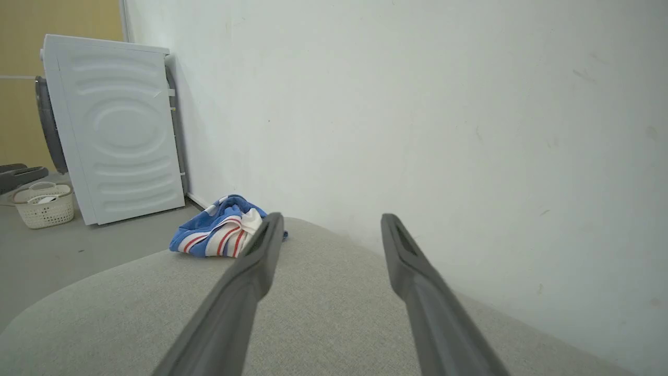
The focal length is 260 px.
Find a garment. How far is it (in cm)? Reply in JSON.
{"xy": [219, 229], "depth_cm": 42.9}
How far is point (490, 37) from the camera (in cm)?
39.1
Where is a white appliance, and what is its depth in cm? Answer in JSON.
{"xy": [120, 131], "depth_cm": 129.6}
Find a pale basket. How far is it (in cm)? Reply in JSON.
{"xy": [45, 206], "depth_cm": 134.2}
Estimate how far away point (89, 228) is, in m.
1.36
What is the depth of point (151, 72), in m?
1.32
